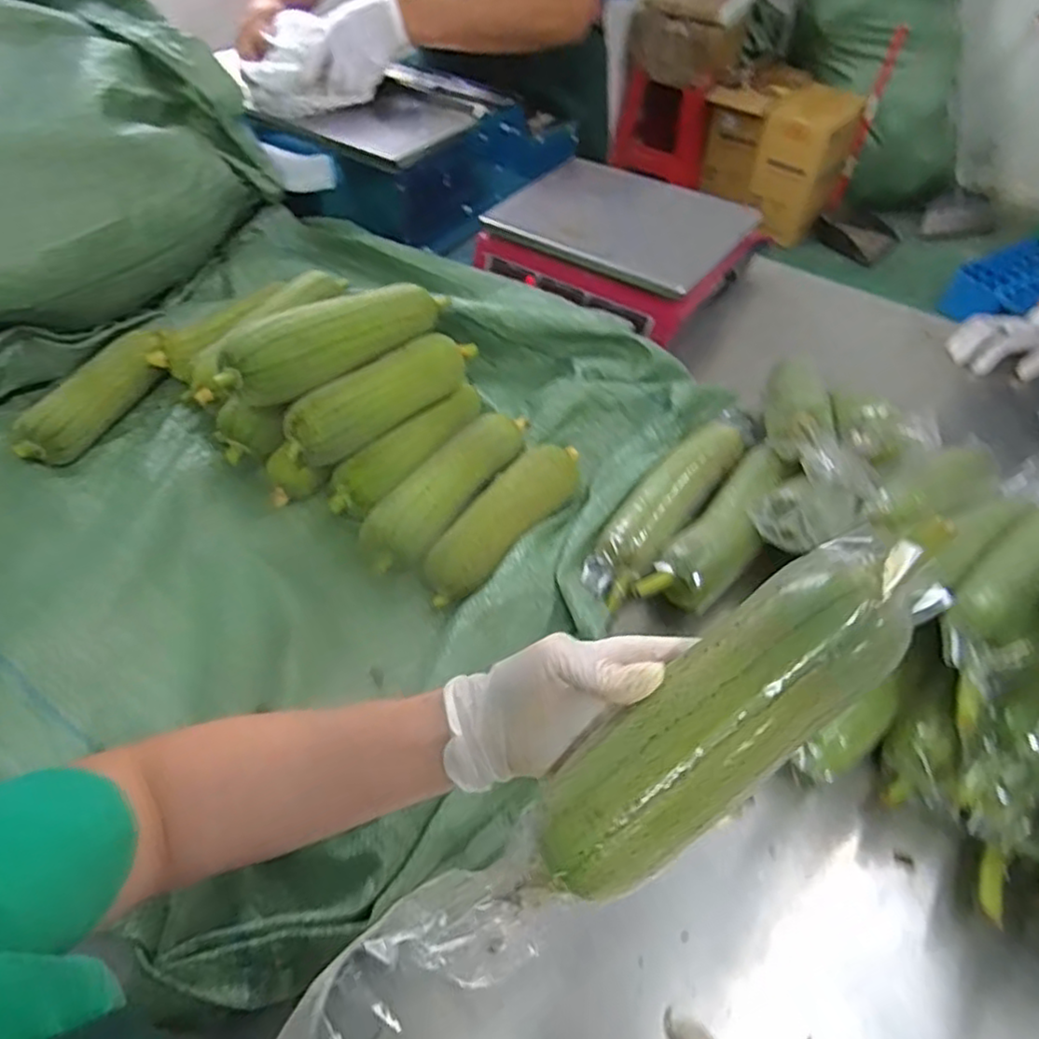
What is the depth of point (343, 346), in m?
0.623
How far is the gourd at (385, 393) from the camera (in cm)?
68.1
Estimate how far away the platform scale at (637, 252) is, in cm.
88.4
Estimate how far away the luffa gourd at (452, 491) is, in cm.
67.8
